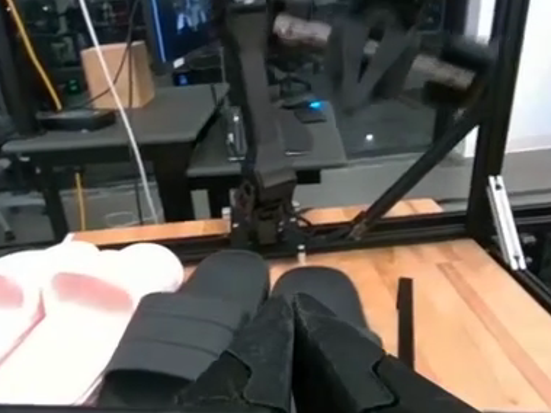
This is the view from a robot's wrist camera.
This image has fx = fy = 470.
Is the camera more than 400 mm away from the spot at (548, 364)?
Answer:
Yes
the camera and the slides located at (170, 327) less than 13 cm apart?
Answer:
No
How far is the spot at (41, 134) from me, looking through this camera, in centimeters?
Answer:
112.6 cm
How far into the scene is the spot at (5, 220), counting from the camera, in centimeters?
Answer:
305.3 cm
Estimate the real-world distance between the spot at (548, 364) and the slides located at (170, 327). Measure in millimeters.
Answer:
460 mm
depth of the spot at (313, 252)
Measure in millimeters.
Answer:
803 mm
